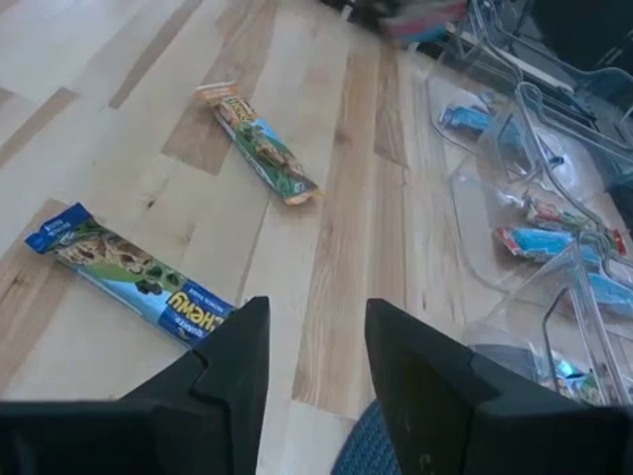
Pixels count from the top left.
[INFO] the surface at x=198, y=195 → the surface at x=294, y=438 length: 174 mm
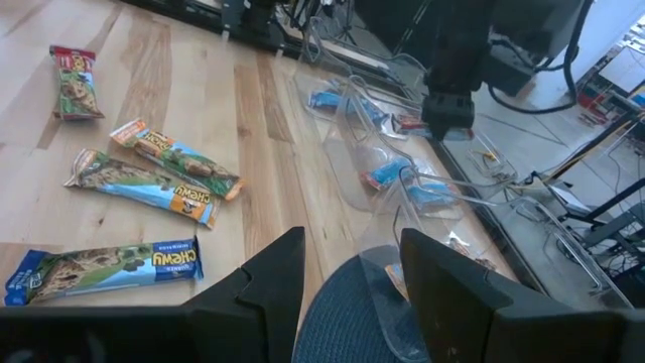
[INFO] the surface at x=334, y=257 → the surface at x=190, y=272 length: 152 mm
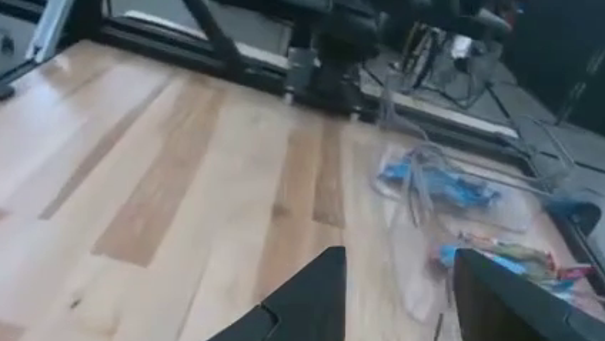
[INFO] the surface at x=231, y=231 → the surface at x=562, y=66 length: 4474 mm
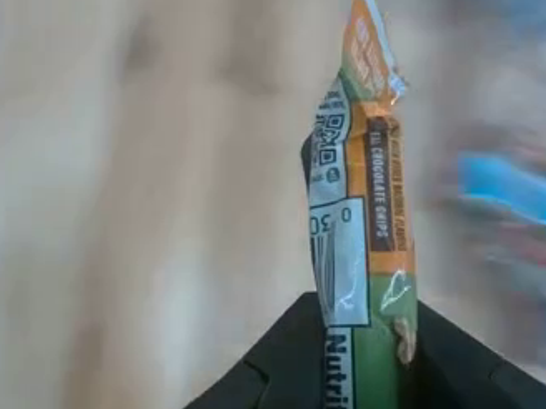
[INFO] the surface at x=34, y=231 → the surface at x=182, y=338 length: 68 mm
